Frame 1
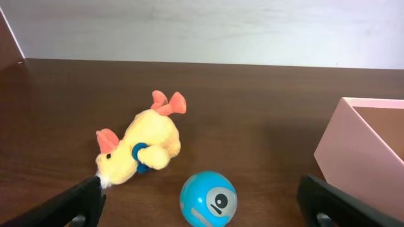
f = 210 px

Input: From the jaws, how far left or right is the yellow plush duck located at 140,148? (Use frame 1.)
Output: 7.6 cm left
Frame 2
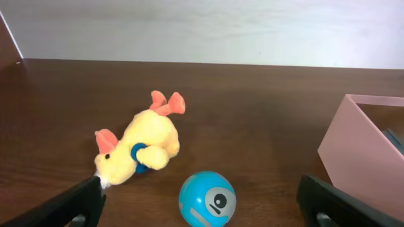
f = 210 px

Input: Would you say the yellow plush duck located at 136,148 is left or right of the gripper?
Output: Left
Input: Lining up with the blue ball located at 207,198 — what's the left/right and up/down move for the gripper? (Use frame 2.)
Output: 0.5 cm right, then 8.0 cm down
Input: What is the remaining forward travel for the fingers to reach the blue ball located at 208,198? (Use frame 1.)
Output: Roughly 6.3 cm
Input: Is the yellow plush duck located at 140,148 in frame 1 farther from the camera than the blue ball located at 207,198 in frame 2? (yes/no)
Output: Yes
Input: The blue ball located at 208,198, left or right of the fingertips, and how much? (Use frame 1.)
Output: 0.6 cm right
